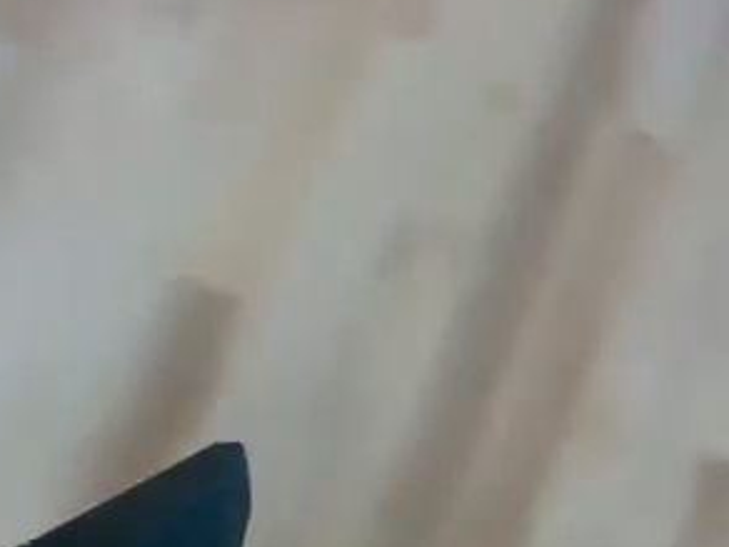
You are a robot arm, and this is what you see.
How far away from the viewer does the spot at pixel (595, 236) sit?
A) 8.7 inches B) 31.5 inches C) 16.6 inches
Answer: C
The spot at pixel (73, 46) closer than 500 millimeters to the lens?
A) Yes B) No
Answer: A
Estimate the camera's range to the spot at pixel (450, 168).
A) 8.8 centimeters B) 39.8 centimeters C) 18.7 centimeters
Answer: B
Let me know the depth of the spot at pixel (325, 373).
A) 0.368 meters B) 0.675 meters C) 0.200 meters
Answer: A
